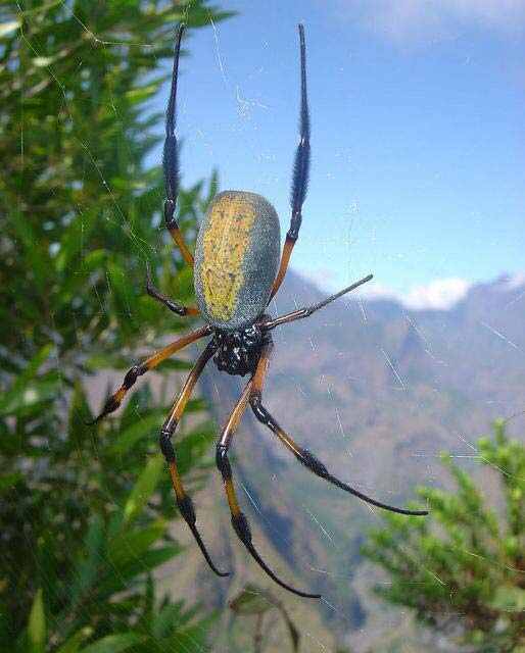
Input: I'd like the real length of the spider at 235,313, please.
a) 15.0 in
b) 3.9 in
c) 2.0 in
d) 7.7 in
Output: b) 3.9 in
Input: What's the range from the camera to the spider at 235,313?
a) 5.9 in
b) 12.5 in
Output: a) 5.9 in
